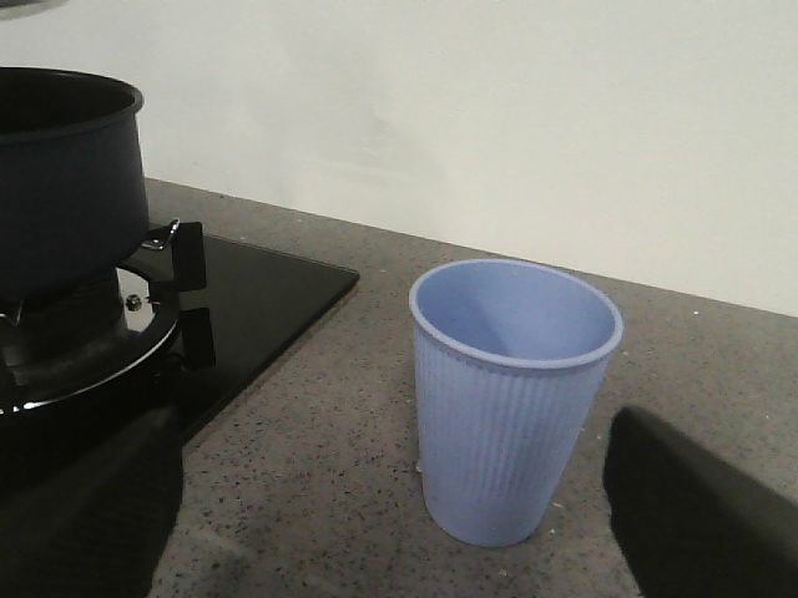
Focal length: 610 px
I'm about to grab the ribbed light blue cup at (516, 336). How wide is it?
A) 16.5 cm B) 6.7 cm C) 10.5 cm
B) 6.7 cm

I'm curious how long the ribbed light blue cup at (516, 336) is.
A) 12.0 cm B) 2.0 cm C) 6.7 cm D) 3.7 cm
A) 12.0 cm

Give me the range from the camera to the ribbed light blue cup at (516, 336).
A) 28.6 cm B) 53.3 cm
A) 28.6 cm

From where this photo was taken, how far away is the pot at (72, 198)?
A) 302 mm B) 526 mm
A) 302 mm

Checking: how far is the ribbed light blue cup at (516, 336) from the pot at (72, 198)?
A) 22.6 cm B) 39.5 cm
A) 22.6 cm

